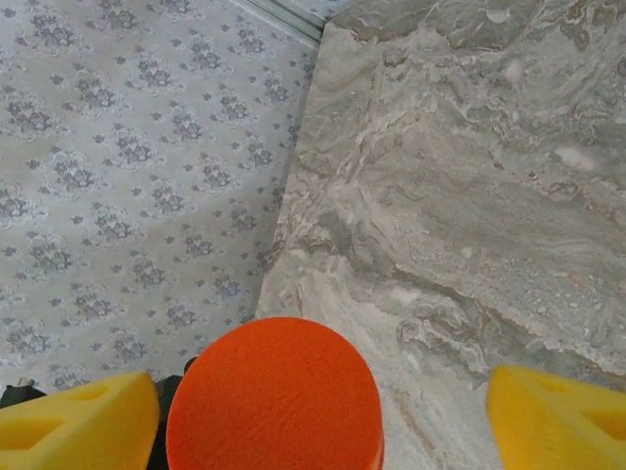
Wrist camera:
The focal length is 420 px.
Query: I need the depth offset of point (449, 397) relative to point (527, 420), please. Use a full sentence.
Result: In this image, point (449, 397) is behind point (527, 420) by roughly 28.1 centimetres.
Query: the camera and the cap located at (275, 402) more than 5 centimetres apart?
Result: yes
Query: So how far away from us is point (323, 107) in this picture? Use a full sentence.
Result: The camera sees point (323, 107) at a depth of 63.3 centimetres.
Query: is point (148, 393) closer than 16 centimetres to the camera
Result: yes
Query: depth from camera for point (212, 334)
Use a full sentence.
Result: From the lens, point (212, 334) is about 70.1 centimetres away.
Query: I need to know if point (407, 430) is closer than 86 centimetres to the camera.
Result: yes
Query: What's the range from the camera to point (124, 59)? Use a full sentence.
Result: Point (124, 59) appears at a camera distance of 58.7 centimetres.
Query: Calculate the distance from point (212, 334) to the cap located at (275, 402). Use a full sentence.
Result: In the real scene, point (212, 334) and the cap located at (275, 402) are separated by 63.9 centimetres, point to point.
